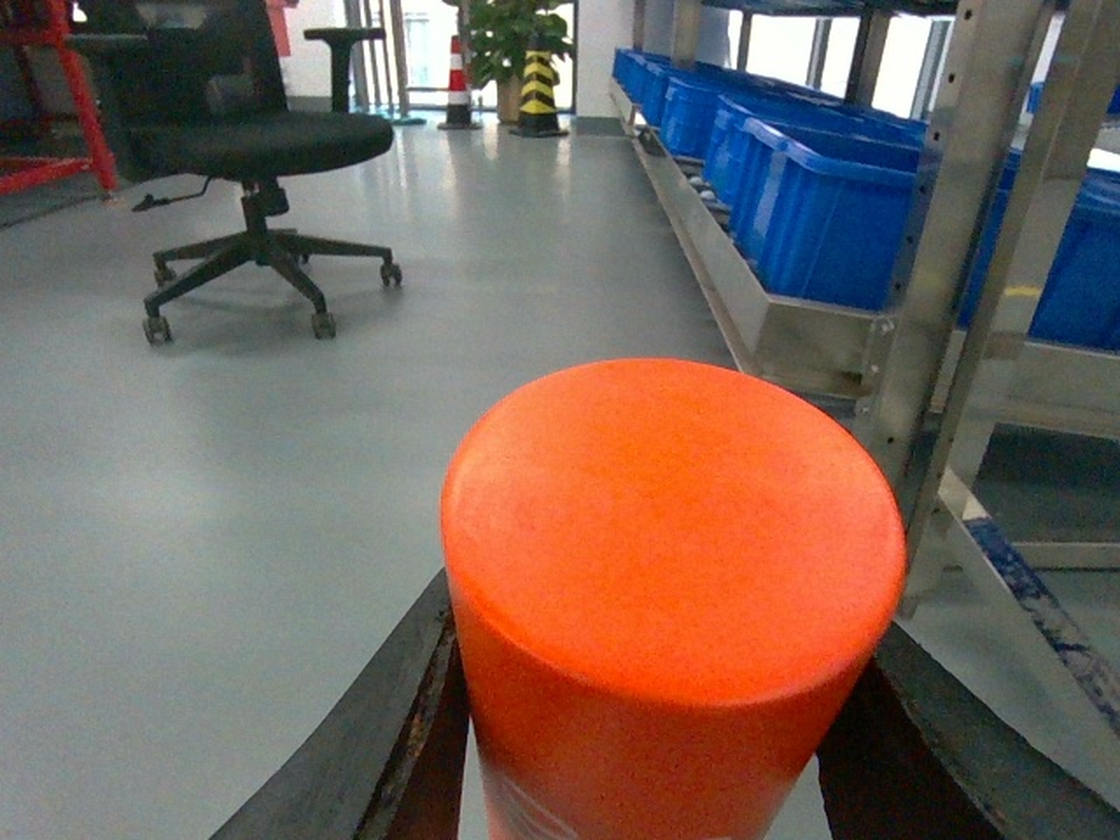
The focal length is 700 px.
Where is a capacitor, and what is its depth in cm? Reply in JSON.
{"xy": [674, 560], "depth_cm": 6.2}
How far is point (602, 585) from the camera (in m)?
0.06
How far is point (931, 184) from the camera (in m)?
0.67
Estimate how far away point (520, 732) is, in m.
0.07
